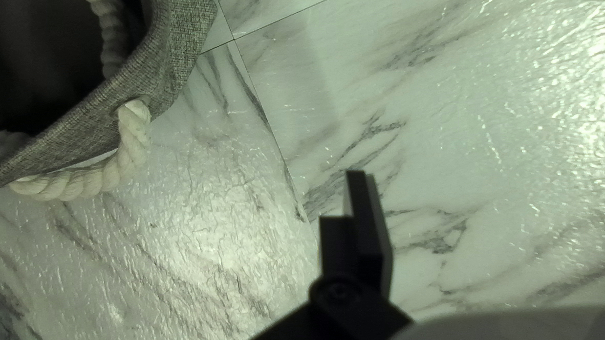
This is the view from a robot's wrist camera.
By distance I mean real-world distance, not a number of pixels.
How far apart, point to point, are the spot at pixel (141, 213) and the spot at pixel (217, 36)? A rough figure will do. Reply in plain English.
A string stretched from the spot at pixel (141, 213) to the spot at pixel (217, 36) would measure 14 cm.
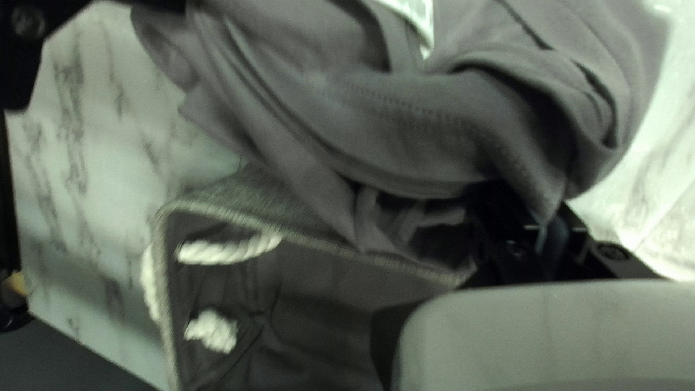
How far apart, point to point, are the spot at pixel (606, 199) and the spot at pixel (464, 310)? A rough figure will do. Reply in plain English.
A string stretched from the spot at pixel (606, 199) to the spot at pixel (464, 310) would measure 25 cm.
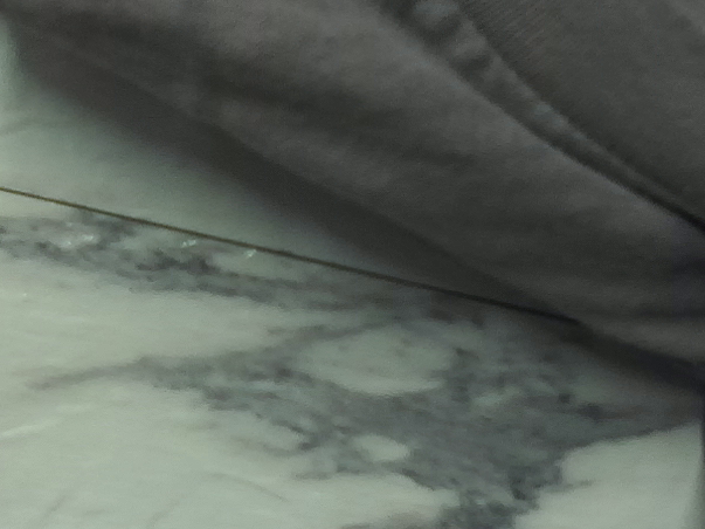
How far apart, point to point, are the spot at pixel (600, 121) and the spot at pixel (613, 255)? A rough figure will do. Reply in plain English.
A string stretched from the spot at pixel (600, 121) to the spot at pixel (613, 255) would measure 2 cm.
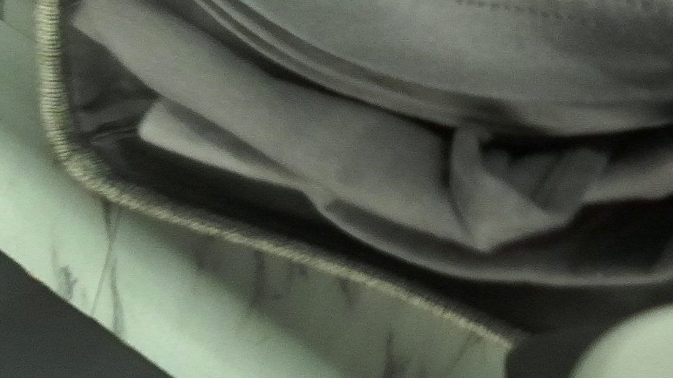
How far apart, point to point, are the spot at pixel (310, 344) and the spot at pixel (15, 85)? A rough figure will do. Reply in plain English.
A string stretched from the spot at pixel (310, 344) to the spot at pixel (15, 85) would measure 23 cm.
